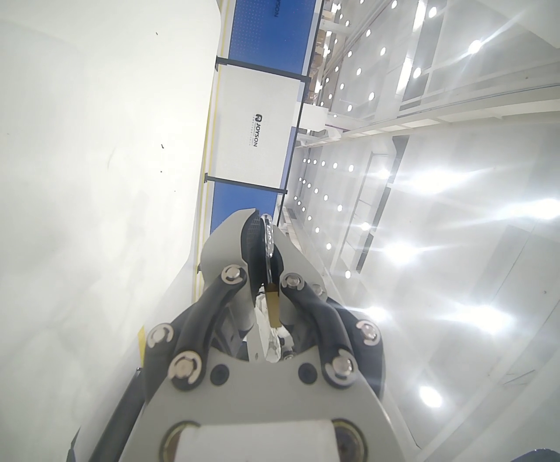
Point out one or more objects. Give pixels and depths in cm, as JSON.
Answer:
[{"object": "adjoining blue panel", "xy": [271, 40], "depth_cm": 232.1}, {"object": "white partition panel", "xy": [257, 130], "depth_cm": 273.2}]

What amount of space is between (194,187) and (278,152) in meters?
2.563

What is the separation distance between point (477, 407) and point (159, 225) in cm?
504.1

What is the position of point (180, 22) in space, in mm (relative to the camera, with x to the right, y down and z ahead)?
(-125, -284, 264)

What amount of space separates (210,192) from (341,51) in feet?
19.028

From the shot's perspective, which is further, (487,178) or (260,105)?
(487,178)

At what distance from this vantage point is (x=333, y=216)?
621.5 centimetres

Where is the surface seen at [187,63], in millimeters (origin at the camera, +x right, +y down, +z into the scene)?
(-136, -268, 321)

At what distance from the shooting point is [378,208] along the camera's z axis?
16.149 ft

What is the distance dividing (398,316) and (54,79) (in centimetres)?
525.5

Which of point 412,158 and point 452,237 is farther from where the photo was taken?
point 412,158

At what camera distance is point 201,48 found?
360 millimetres

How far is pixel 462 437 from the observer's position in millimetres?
2893

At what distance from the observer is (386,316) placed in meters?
4.401

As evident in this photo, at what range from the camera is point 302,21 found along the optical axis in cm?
224.7

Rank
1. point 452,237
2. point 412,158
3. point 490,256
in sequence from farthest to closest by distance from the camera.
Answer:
point 412,158
point 452,237
point 490,256

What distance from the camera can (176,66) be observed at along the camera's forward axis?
0.946 ft

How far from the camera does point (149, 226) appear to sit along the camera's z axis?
324 mm
